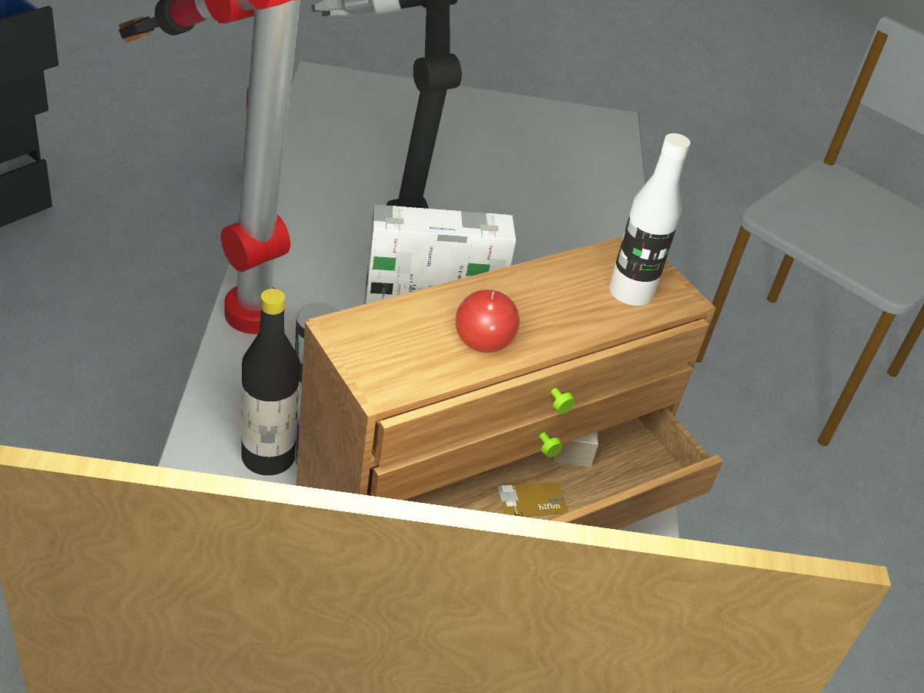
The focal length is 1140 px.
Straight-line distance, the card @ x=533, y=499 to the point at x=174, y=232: 1.8 meters.
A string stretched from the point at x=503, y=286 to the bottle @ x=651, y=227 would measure 0.2 meters.
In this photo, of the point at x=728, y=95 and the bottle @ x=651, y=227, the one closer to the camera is the bottle @ x=651, y=227.
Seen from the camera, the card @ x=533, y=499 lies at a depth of 1.5 meters.
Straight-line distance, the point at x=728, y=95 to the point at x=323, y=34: 1.4 meters.
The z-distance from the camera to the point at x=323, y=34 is 4.0 meters.
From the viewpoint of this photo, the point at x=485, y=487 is 1.5 meters away.
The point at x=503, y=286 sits 1.5 meters from the camera.
